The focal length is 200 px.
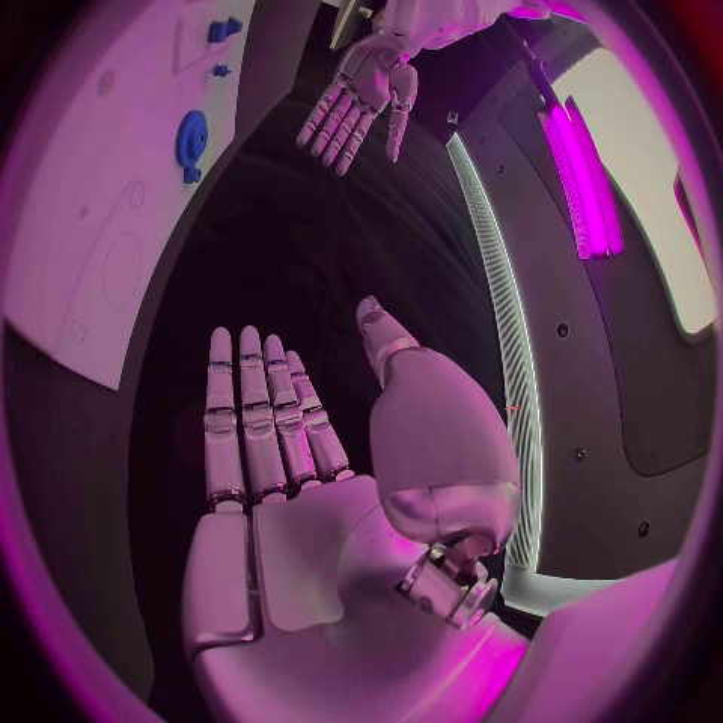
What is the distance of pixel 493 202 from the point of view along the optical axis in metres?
1.686

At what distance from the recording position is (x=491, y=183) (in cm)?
167.1
